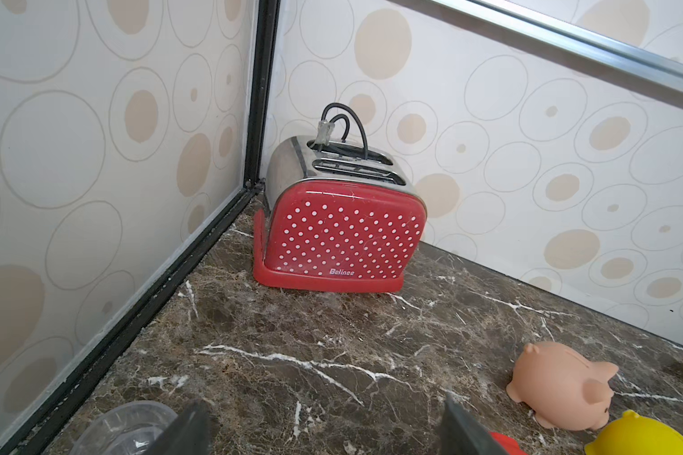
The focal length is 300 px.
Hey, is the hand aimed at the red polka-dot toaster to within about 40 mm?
no
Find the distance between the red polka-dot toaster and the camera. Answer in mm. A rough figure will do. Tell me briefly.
About 441 mm from the camera.
